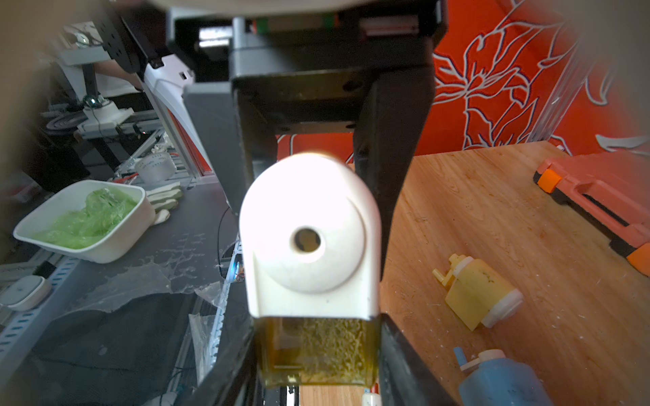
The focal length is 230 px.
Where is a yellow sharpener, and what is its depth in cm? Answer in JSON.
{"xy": [484, 299], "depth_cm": 28.5}
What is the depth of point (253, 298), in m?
0.074
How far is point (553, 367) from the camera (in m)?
0.289
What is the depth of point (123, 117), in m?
0.943
